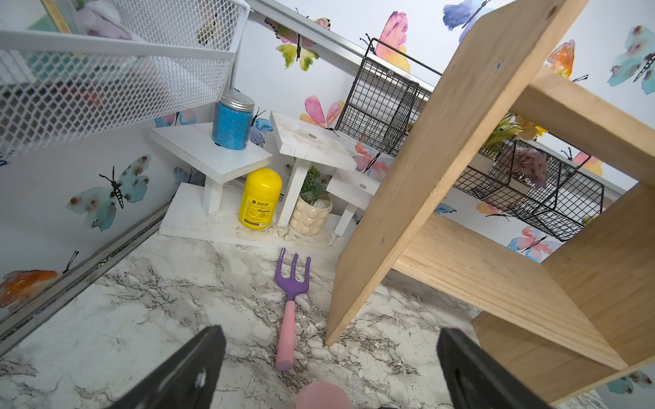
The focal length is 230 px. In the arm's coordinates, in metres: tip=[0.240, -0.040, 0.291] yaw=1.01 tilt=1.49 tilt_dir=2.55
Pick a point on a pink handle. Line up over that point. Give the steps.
Pink handle: at (287, 330)
Spot straight below the gripper: below the image
Gap right in the image ≈ 0.038 m
Gap up in the image ≈ 0.163 m
Image right, in the arm's axes = (cos(yaw), sin(yaw)) = (cos(1.01), sin(1.01)) = (0.532, 0.847)
Image up, in the arm's axes = (-sin(yaw), cos(yaw)) = (-0.847, 0.532)
Move = gap right * image right + gap up * image up = 0.038 * (0.532, 0.847) + 0.163 * (-0.847, 0.532) = (-0.118, 0.119) m
Target = tip + move = (0.240, -0.040) + (-0.118, 0.119) = (0.122, 0.079) m
Distance to move = sqrt((-0.118)^2 + 0.119^2) = 0.168 m
Lined up to begin with (within 0.02 m)? 0.168 >= 0.02, so no
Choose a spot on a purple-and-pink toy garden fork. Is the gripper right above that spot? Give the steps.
Purple-and-pink toy garden fork: at (290, 284)
Spot straight below the gripper: below the image
Gap right in the image ≈ 0.031 m
Gap up in the image ≈ 0.253 m
Image right, in the arm's axes = (cos(yaw), sin(yaw)) = (cos(1.01), sin(1.01)) = (0.532, 0.847)
Image up, in the arm's axes = (-sin(yaw), cos(yaw)) = (-0.847, 0.532)
Move = gap right * image right + gap up * image up = 0.031 * (0.532, 0.847) + 0.253 * (-0.847, 0.532) = (-0.198, 0.161) m
Target = tip + move = (0.240, -0.040) + (-0.198, 0.161) = (0.042, 0.121) m
Distance to move = sqrt((-0.198)^2 + 0.161^2) = 0.255 m
Lined up (within 0.02 m)? 0.255 >= 0.02, so no
